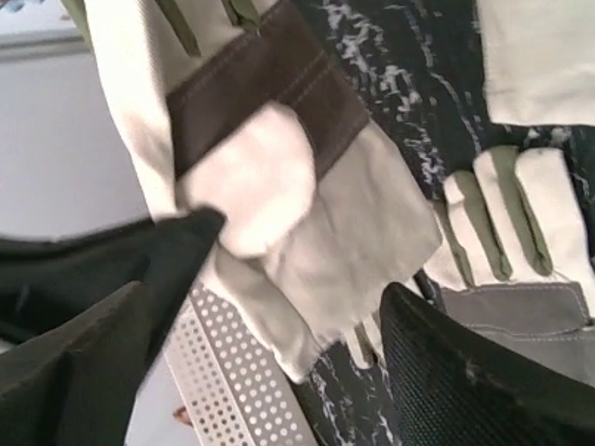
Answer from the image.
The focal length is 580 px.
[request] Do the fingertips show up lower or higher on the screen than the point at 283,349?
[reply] higher
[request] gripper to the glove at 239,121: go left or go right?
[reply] left
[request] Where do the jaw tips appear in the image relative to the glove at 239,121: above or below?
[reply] below
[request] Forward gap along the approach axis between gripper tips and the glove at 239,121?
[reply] 11.4 cm
